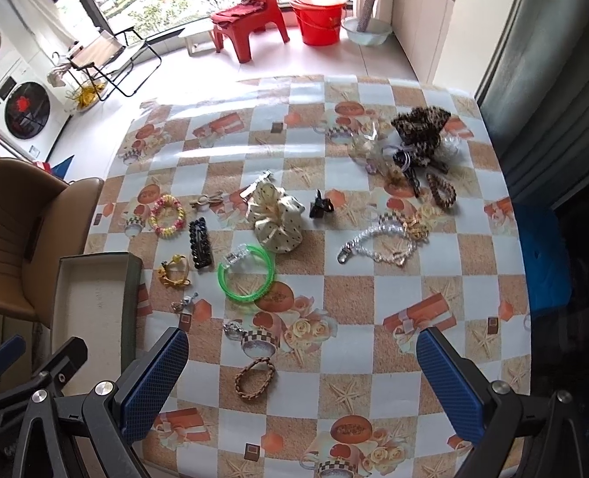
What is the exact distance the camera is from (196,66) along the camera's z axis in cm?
153.0

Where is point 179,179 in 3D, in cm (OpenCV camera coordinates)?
(-20.5, -10.7, 44.5)

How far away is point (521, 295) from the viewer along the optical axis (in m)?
0.303

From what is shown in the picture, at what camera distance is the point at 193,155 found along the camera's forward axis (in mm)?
460

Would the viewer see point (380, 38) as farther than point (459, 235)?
Yes

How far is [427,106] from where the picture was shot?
1.428ft

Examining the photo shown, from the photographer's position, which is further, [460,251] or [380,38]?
[380,38]

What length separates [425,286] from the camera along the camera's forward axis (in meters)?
0.334

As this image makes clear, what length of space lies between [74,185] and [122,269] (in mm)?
579

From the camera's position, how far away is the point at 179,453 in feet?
0.906

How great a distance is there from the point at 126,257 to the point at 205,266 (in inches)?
5.54

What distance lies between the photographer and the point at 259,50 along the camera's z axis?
1.492 metres

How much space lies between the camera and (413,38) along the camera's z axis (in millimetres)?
1052

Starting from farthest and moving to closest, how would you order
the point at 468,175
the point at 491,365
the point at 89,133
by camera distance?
1. the point at 89,133
2. the point at 468,175
3. the point at 491,365

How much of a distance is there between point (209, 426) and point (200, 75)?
6.091 feet

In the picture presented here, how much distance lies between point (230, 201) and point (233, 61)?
1572mm

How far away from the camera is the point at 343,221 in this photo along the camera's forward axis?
380mm

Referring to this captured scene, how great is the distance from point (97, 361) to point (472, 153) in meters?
0.757

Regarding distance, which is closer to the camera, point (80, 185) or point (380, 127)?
point (380, 127)

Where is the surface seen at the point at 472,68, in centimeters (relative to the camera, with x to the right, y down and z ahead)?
(43.2, -43.1, 46.0)

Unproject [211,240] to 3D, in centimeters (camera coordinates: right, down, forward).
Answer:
(-12.5, 0.1, 39.4)

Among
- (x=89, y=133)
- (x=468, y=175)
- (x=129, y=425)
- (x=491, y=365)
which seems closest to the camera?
(x=129, y=425)

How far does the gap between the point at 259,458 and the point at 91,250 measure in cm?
46.7
